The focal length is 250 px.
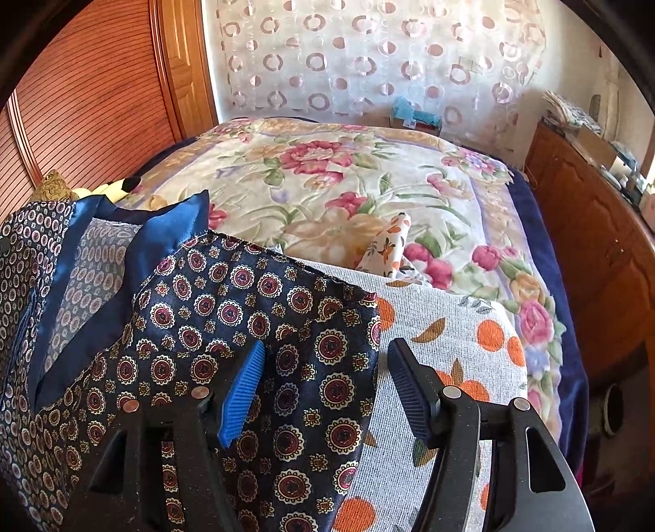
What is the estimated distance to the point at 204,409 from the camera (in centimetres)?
6.5

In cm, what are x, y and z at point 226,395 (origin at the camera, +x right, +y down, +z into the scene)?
(-3.3, 3.9, 7.3)

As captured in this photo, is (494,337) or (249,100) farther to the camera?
(249,100)

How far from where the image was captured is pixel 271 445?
8.6cm

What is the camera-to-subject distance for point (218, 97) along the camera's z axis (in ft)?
5.01

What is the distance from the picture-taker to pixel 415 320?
13.4 cm

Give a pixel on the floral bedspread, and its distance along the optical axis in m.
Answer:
(348, 184), 0.670 m

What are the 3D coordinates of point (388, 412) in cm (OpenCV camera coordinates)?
(3.0, 6.4, 10.5)

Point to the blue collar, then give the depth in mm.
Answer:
(164, 233), 133 mm

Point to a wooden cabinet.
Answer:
(594,246)

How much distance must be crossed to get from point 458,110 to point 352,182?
1.23m

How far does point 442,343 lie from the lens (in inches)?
4.91

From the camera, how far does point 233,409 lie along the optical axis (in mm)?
73

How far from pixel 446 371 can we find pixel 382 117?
1.77 metres

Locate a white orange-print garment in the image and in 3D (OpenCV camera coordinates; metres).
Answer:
(450,348), at (0.068, 0.039, 0.123)

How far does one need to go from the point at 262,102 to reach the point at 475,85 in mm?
1505

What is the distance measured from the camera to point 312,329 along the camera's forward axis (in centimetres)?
11.3

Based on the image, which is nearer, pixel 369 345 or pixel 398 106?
pixel 369 345

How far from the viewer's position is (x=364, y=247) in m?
0.52

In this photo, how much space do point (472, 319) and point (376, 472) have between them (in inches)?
3.98

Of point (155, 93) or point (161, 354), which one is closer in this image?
point (161, 354)
